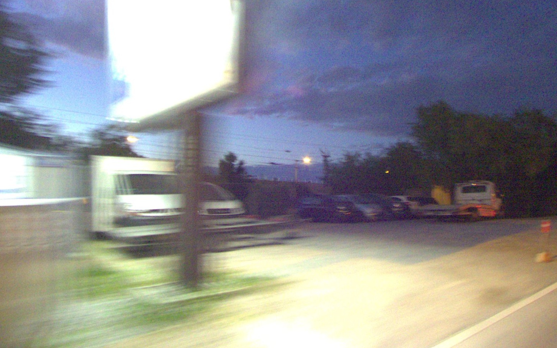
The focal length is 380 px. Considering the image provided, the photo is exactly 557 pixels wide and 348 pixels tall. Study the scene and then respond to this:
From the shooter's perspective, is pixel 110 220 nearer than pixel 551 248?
No

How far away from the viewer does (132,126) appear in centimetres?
707

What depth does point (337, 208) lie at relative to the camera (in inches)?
748

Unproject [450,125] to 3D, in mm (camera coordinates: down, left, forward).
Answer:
(-3133, -11483, 25586)

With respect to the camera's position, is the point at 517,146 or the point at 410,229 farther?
the point at 517,146

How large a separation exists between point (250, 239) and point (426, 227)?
8.18 meters

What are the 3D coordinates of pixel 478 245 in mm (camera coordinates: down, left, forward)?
(1886, -5474, 10389)

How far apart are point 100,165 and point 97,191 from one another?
2.50 ft

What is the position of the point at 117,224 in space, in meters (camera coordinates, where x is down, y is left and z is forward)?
(1.38, 4.56, 10.91)

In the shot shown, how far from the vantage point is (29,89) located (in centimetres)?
1314

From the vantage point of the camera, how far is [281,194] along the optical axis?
22.0 metres

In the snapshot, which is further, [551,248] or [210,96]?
[551,248]

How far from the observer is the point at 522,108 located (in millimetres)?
27001

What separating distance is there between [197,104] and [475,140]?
22302 mm

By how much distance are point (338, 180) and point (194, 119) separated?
68.1 ft

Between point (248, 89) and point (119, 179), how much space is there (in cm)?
866

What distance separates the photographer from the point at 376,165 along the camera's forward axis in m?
26.8

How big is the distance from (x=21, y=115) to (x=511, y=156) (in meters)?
26.9

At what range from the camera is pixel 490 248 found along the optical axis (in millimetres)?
9844

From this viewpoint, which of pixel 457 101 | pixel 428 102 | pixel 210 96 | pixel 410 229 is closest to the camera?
pixel 210 96

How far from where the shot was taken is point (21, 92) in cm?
1310

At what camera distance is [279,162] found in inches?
1390

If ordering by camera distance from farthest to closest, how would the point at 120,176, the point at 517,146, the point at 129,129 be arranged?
the point at 517,146
the point at 120,176
the point at 129,129
